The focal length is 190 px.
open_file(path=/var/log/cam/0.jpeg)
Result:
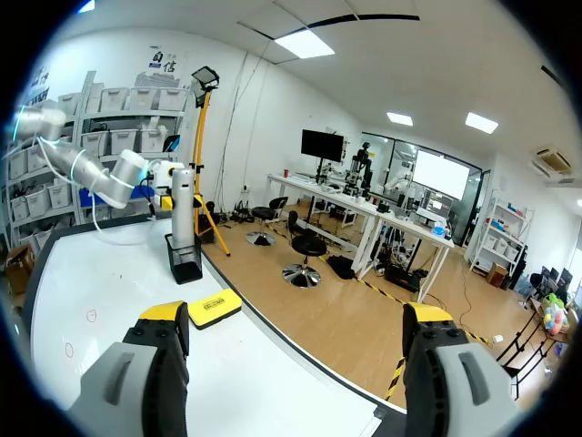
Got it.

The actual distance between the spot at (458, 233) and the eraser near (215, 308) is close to 5.99 m.
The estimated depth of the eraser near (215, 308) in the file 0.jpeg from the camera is 0.31 m.
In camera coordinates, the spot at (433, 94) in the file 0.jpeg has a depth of 1.92 m.
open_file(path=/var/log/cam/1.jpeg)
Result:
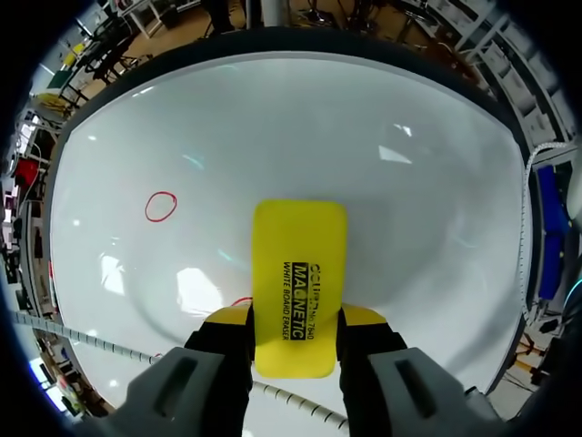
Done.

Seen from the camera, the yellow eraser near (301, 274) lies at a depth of 0.09 m.
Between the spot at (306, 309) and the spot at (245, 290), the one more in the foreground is the spot at (306, 309).
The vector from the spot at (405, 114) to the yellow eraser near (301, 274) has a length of 0.16 m.
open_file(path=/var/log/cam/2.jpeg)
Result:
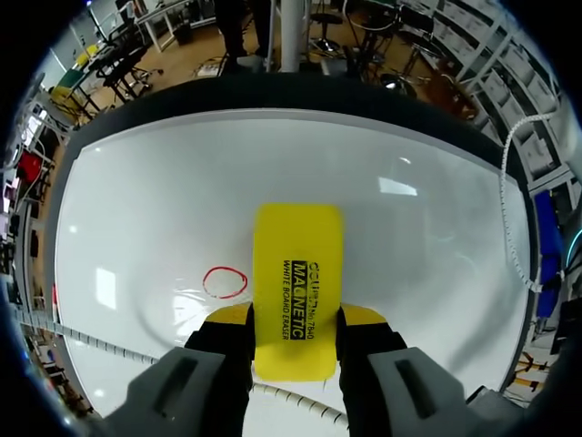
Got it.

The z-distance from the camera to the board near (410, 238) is 0.14 m.
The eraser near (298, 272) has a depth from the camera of 0.09 m.
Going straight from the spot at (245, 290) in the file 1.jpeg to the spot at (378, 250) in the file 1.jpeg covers 0.09 m.
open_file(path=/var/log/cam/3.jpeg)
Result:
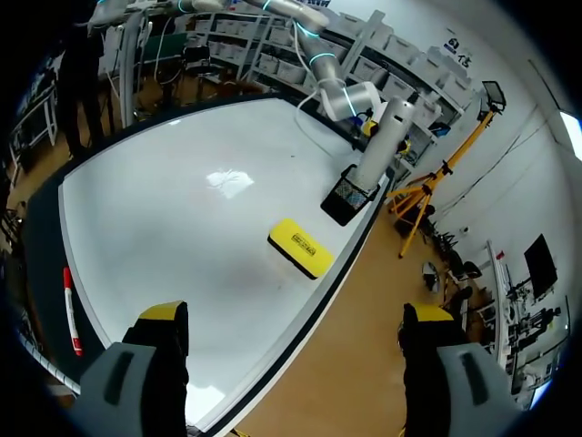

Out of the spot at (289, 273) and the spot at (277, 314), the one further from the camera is the spot at (289, 273).
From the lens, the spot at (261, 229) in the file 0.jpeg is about 2.58 m away.
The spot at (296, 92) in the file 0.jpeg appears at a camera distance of 2.98 m.
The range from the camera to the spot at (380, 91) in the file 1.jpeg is 0.13 m.
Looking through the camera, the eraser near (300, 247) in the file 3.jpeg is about 0.31 m away.
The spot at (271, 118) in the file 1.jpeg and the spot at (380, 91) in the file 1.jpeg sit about 0.10 m from each other.
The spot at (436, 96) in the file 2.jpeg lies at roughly 1.13 m from the camera.
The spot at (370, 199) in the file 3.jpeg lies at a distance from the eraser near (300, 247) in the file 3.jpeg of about 0.16 m.
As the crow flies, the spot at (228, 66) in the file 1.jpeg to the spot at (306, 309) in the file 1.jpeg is 0.21 m.
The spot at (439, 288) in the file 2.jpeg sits 0.13 m from the camera.
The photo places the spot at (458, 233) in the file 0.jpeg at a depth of 3.96 m.
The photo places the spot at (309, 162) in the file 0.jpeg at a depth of 3.96 m.
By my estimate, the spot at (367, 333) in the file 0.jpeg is 1.22 m from the camera.
